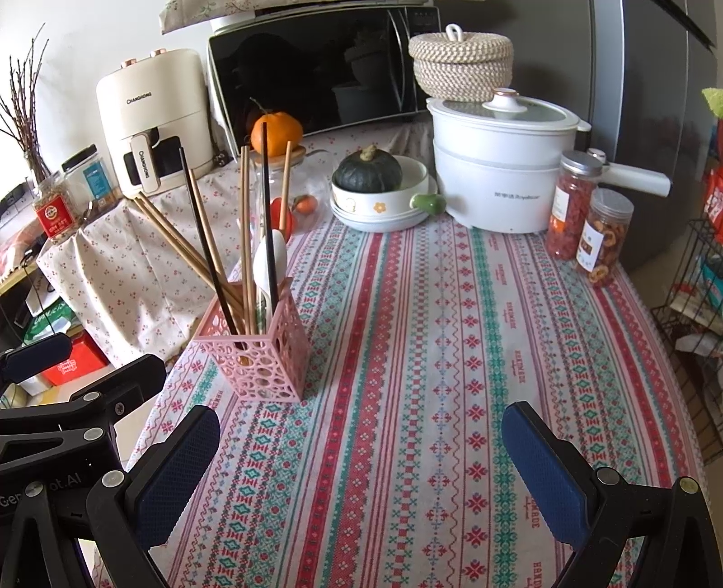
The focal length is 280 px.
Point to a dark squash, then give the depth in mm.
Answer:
(371, 172), 460 mm

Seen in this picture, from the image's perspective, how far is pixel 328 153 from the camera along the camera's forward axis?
55.1cm

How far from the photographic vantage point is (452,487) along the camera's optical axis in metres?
0.230

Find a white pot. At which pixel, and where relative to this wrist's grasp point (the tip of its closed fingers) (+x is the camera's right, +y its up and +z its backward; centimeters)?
(502, 163), offset (18.4, 22.3, -24.9)

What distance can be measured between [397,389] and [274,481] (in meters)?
0.145

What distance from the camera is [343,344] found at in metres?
0.357

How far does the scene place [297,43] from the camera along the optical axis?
17.65 inches

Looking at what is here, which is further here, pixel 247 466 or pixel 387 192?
pixel 387 192

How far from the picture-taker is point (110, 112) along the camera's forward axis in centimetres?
42.8

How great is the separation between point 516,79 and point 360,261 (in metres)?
0.622

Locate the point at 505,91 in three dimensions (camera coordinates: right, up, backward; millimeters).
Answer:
(214, 317, -378)

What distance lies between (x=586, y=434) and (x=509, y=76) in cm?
51.2

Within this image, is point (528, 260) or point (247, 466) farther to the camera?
point (528, 260)

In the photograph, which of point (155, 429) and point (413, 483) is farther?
point (155, 429)

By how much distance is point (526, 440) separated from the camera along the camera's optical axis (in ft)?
0.261

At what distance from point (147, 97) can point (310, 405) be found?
63.0 centimetres

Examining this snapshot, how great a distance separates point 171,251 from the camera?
63.8 centimetres

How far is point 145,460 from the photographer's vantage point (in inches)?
2.53

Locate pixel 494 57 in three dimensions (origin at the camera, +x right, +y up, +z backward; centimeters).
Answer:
(19.2, 35.9, -34.8)
